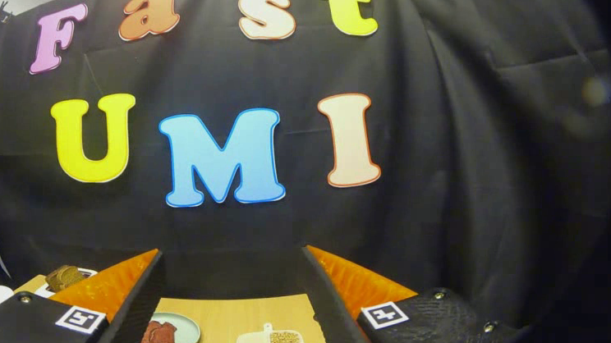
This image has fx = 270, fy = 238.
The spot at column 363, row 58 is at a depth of 80.1 cm.
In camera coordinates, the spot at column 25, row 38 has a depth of 41.1 cm.
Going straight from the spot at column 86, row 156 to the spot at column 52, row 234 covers 36.2 cm.
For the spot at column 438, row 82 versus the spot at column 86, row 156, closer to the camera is the spot at column 86, row 156.
